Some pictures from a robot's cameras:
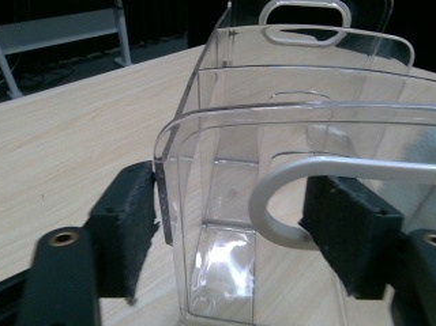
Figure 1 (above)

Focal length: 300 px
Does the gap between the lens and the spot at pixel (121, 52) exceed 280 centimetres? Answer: no
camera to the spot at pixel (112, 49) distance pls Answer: It's roughly 232 centimetres from the lens.
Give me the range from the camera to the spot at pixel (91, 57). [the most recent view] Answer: Depth: 225 centimetres.
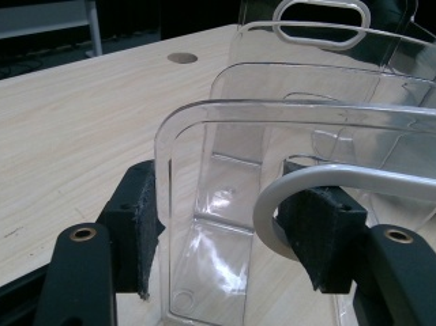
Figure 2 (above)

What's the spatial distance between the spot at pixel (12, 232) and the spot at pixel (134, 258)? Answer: Just about 18 centimetres.
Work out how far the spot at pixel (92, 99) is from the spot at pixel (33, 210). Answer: 18 centimetres
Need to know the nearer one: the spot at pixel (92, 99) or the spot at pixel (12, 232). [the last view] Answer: That would be the spot at pixel (12, 232).
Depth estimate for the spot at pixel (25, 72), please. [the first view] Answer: 195 centimetres, roughly.
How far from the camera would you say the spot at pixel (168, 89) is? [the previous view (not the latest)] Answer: Approximately 42 centimetres.
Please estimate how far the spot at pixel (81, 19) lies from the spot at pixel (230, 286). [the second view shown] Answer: Approximately 209 centimetres.
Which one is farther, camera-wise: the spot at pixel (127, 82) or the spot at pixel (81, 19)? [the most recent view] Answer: The spot at pixel (81, 19) is more distant.
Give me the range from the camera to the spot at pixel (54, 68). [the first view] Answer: About 208 centimetres.
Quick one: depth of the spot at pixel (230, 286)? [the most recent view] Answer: I'd estimate 19 centimetres.
